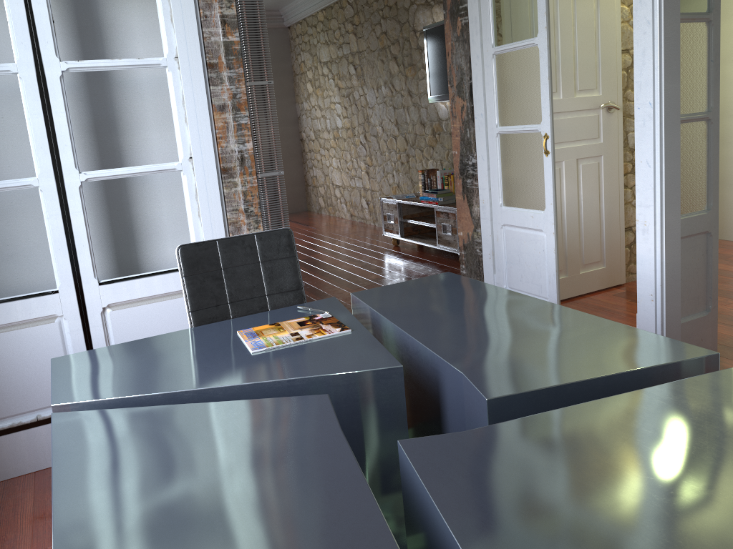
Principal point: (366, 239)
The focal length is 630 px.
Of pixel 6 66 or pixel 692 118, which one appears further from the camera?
pixel 692 118

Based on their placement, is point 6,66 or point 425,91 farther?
point 425,91

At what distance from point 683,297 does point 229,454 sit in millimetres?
2464

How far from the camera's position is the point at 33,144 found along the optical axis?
245 centimetres

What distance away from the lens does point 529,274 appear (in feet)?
11.5

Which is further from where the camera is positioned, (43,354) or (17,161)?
(17,161)

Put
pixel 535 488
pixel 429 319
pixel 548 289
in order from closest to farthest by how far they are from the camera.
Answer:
pixel 535 488 < pixel 429 319 < pixel 548 289

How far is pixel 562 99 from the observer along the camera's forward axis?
156 inches

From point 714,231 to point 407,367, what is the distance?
1.92m

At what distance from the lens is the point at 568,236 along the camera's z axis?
13.5 ft

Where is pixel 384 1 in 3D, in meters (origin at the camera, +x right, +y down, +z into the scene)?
(0.20, -2.56, 6.83)

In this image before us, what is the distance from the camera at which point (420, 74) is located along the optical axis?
643 cm

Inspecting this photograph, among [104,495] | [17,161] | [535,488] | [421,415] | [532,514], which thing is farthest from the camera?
[17,161]

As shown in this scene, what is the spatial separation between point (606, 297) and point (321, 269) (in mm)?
2565

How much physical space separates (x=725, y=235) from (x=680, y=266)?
3212mm

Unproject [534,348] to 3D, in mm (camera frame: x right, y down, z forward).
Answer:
(436, 284, 1646)

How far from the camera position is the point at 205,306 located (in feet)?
7.22

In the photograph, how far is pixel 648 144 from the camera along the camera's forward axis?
266 centimetres

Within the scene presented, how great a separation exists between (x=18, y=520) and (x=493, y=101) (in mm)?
2925

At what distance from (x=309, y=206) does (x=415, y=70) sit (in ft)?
12.6

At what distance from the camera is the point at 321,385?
1.60 meters

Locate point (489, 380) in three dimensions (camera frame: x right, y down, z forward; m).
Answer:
(0.29, 0.33, 1.47)

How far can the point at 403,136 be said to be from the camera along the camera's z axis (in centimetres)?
694
